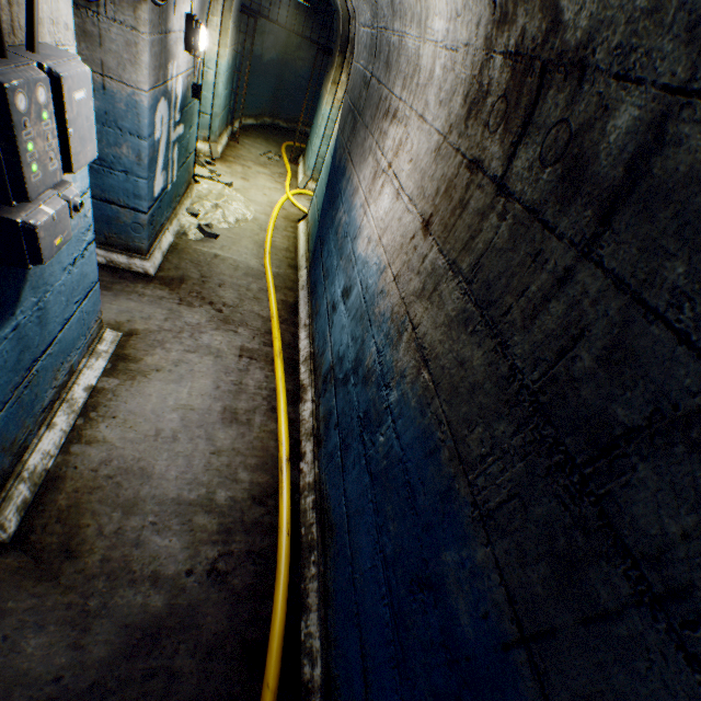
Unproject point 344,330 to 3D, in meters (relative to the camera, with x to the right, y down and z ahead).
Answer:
(-0.04, -0.15, 2.60)

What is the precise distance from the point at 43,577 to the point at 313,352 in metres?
2.30

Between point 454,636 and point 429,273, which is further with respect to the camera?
point 429,273

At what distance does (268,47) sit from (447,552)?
10.7 meters

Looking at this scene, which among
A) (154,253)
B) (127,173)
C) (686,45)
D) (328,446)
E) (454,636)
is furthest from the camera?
(154,253)

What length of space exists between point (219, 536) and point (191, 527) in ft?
0.59

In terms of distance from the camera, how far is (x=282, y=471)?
2555 millimetres

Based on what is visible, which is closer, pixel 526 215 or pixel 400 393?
pixel 526 215

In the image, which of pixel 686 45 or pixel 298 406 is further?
pixel 298 406

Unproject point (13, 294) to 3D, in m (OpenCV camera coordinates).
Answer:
(-1.50, -0.25, 1.56)

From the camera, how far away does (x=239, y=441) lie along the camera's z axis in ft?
8.71

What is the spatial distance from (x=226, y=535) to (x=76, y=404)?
1323mm

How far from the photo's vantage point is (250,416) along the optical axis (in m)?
2.84

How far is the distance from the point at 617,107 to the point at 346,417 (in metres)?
1.83

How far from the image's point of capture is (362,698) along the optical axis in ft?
4.66

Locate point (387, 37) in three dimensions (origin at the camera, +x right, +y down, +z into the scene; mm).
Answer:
(287, -2448, 2744)

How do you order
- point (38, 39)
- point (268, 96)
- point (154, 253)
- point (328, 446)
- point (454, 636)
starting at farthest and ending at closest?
point (268, 96)
point (154, 253)
point (328, 446)
point (38, 39)
point (454, 636)

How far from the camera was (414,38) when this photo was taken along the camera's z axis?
2092 mm

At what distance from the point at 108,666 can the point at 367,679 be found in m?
1.21

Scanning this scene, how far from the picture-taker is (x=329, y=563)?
2.01m

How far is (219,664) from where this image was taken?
5.78 feet

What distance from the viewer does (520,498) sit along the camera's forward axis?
0.91 m

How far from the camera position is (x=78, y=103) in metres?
1.43
